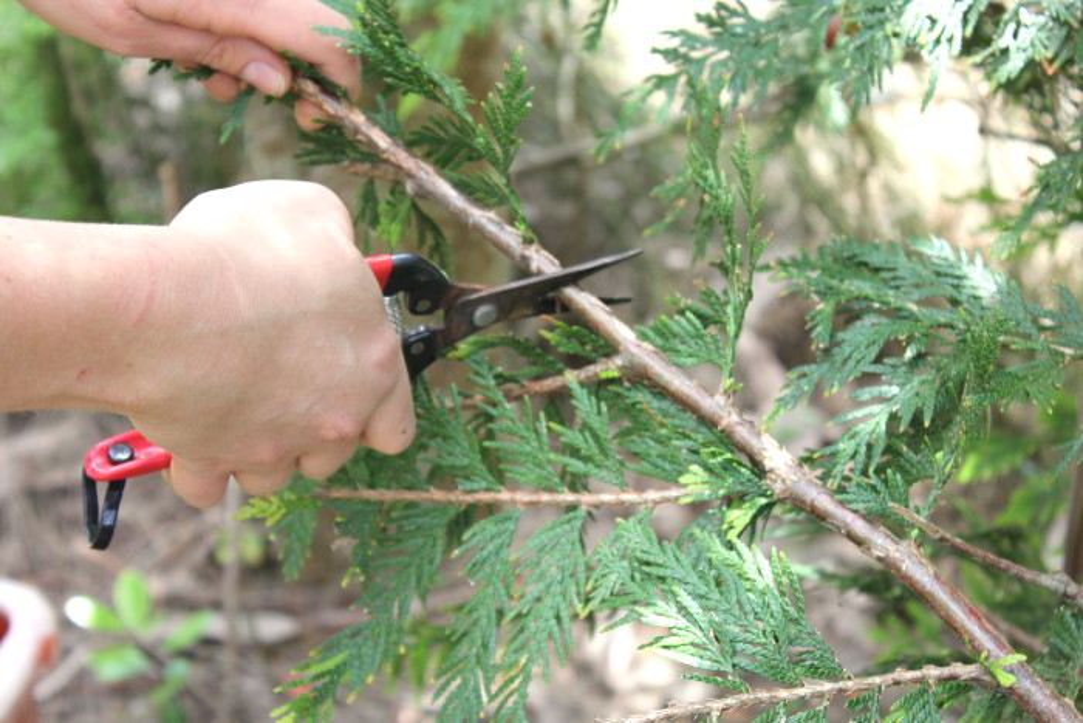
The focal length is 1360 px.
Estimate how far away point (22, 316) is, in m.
0.327
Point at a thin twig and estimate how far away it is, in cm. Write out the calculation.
Pixel: (508, 497)
Opposite edges: (313, 494), (684, 497)
Size in pixels = √((684 − 313)² + (497 − 494)²) = 371 px
Actual size ≈ 10.7 cm
Depth = focal length × actual size / size in pixels = 1360 × 10.7 / 371 = 39.2 cm
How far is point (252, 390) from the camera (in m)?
0.364
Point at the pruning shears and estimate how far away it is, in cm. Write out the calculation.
Pixel: (416, 352)
Opposite edges: (82, 491), (635, 250)
Size in pixels = √((635 − 82)² + (491 − 250)²) = 603 px
Actual size ≈ 18.2 cm
Depth = focal length × actual size / size in pixels = 1360 × 18.2 / 603 = 41.0 cm
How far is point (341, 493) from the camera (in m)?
0.406
